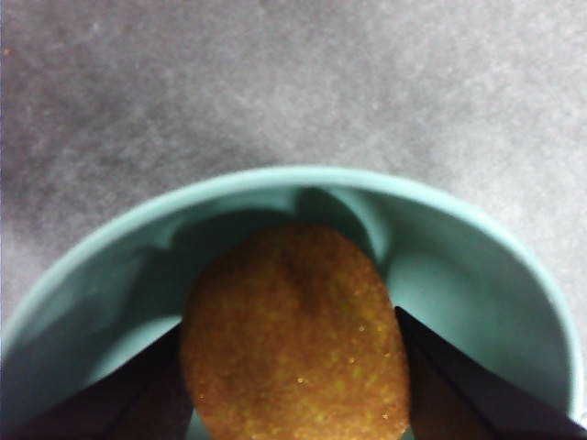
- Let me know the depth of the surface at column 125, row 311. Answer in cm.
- 10.0cm
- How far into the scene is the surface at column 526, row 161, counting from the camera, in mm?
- 132mm
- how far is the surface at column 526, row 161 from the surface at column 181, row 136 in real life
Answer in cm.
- 10.6cm
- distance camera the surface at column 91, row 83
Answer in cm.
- 11.2cm
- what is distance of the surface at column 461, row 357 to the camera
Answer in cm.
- 9.1cm
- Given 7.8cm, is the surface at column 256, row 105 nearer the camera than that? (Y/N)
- N
